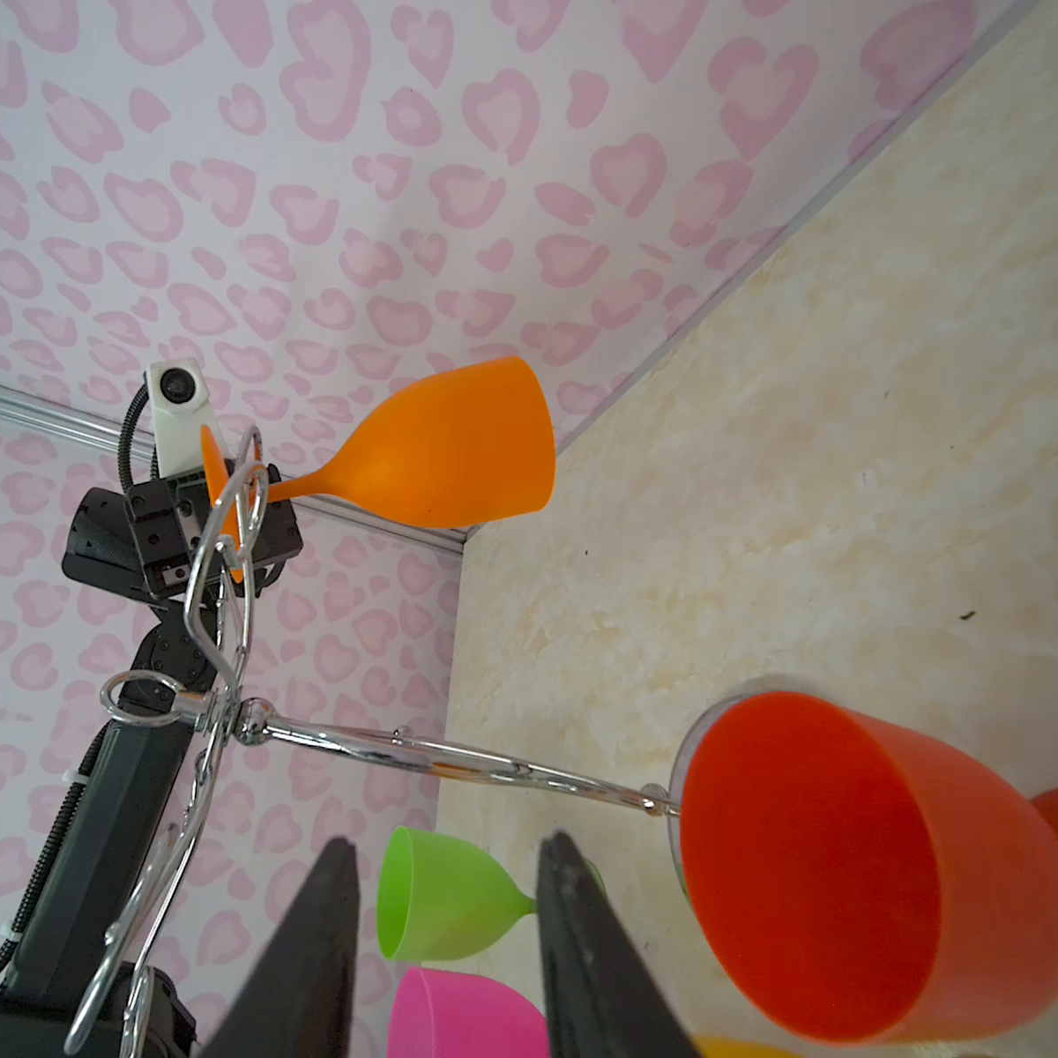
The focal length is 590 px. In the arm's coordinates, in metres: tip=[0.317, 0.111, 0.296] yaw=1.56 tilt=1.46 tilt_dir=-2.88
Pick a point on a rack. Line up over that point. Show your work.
Rack: at (377, 747)
Going straight down, the gripper lands at: (968, 949)
Gap right in the picture ≈ -0.140 m
Gap up in the picture ≈ 0.095 m
Picture right, in the arm's axes = (cos(yaw), sin(yaw)) = (cos(1.56), sin(1.56)) = (0.011, 1.000)
Picture up, in the arm's axes = (-sin(yaw), cos(yaw)) = (-1.000, 0.011)
Move = gap right · picture right + gap up · picture up = -0.140 · (0.011, 1.000) + 0.095 · (-1.000, 0.011) = (-0.097, -0.139) m
Target = tip + move = (0.317, 0.111) + (-0.097, -0.139) = (0.220, -0.028) m
Distance to move = √((-0.097)² + (-0.139)²) = 0.169 m
Lined up already (within 0.02 m)? 0.169 ≥ 0.02, so no
